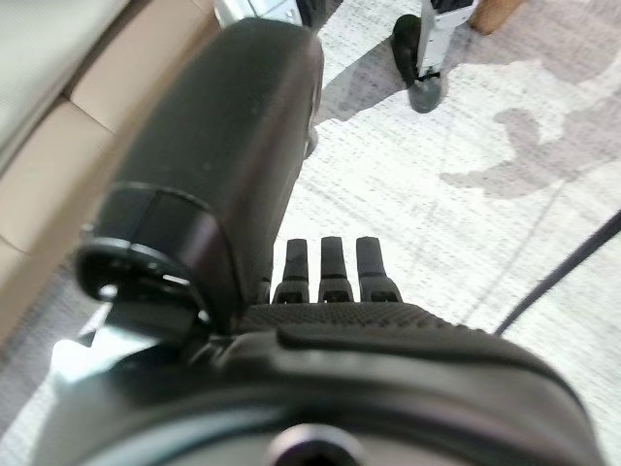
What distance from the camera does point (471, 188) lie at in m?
0.541

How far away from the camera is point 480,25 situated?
1.791ft

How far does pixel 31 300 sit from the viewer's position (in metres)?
0.527

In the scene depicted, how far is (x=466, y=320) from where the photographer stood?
52.8cm

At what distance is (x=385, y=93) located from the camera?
22.95 inches

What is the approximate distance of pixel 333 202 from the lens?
58.3 cm

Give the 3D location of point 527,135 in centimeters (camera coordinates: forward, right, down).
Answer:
(53.1, 43.7, -17.4)

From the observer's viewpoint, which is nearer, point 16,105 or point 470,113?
point 16,105

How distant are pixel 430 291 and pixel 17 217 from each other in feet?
2.290

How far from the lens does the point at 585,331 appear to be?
500 mm

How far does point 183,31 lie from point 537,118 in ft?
2.070

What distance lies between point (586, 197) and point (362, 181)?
386 mm

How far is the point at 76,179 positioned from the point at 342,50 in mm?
554

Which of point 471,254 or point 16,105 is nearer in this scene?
point 16,105

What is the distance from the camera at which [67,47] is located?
1.222 feet

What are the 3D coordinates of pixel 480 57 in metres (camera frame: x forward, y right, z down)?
(0.558, 0.370, -0.331)

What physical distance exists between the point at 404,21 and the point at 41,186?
2.215ft

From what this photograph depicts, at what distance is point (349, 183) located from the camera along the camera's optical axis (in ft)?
1.900

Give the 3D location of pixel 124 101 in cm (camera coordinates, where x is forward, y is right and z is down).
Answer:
(46.1, -25.3, -20.3)

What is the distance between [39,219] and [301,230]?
0.440 metres
